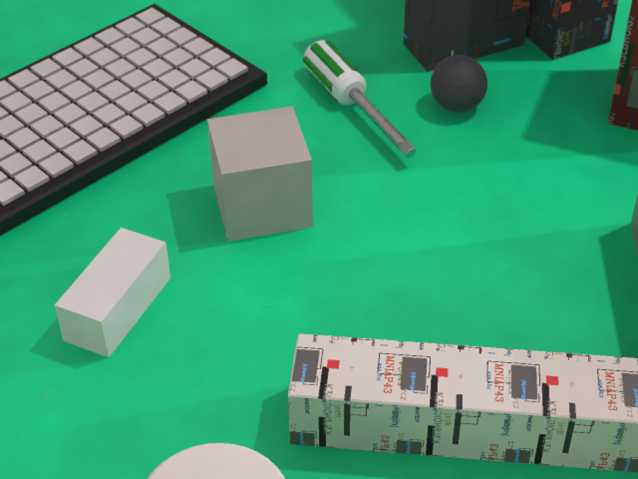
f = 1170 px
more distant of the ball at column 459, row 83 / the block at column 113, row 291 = ball
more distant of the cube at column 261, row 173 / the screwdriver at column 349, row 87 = screwdriver
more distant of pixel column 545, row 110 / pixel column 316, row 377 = pixel column 545, row 110
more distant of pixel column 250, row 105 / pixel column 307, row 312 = pixel column 250, row 105
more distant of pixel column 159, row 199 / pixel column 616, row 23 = pixel column 616, row 23
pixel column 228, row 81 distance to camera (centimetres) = 83
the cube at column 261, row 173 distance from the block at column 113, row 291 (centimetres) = 11
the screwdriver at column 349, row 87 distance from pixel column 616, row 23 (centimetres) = 23
